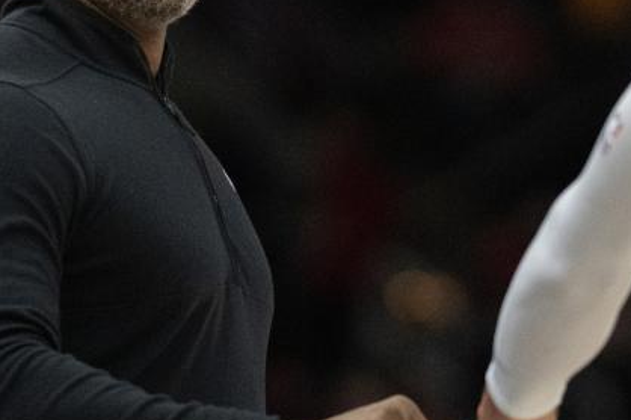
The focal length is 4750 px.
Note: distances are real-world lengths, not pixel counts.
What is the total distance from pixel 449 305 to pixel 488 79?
3.73m

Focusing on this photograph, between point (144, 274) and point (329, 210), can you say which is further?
point (329, 210)

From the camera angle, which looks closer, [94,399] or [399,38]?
[94,399]

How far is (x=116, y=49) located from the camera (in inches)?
325

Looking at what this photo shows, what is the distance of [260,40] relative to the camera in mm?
32851

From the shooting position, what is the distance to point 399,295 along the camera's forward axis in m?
28.8

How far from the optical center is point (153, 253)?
7735 mm

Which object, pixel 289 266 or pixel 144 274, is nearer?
pixel 144 274

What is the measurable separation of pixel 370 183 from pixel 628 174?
22.7 m

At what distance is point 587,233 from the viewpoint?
25.5 ft

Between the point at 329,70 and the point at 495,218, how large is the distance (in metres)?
1.71

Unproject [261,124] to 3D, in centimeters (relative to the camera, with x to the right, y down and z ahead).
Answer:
(-36, -58, 3230)

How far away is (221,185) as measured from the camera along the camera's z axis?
842 cm

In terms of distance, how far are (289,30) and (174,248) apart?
2500 cm

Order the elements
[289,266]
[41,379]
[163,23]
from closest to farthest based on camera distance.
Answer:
[41,379]
[163,23]
[289,266]

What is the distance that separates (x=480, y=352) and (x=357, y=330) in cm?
145

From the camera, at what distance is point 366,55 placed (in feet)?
107

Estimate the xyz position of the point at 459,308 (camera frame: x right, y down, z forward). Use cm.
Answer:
(86, 59, 2824)

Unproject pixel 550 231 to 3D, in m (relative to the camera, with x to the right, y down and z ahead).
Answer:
(0.39, 0.04, 7.87)

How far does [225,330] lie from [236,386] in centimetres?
12

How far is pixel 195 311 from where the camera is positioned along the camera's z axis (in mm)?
7852

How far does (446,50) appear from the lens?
32.2 metres

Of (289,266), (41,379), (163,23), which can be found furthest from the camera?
(289,266)
